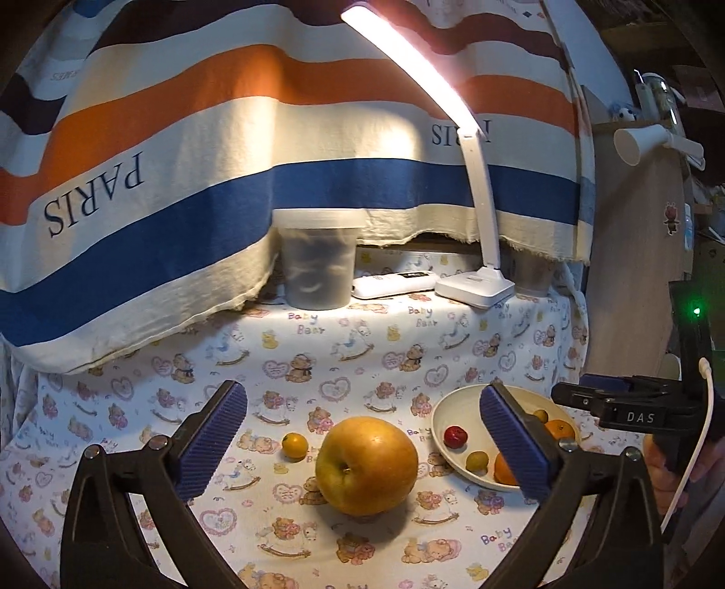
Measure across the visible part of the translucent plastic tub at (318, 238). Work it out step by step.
Physical size ≈ 10.6 cm
Opposite edges: (319, 208), (319, 310)
Size in the image = 310 - 208 = 102 px
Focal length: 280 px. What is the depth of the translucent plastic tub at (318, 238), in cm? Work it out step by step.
Depth = focal length · physical size / size in the image = 280 · 10.6 / 102 = 29.1 cm
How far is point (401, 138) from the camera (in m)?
0.298
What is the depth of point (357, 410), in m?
0.319
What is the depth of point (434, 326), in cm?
32.0
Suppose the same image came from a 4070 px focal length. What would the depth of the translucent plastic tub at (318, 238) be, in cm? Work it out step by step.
Depth = focal length · physical size / size in the image = 4070 · 10.6 / 102 = 423.0 cm
